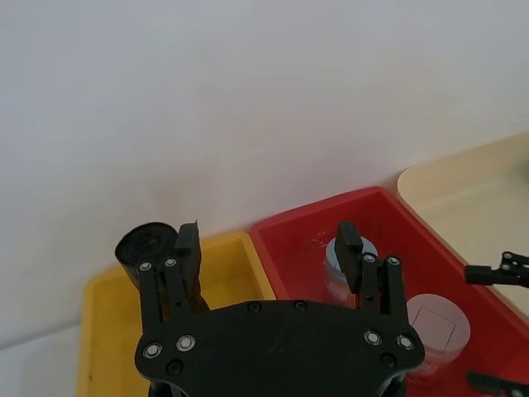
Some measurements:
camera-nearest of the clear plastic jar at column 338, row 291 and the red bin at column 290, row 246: the clear plastic jar
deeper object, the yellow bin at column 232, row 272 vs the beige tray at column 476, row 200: the beige tray
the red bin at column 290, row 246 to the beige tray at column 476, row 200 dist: 28.6 cm
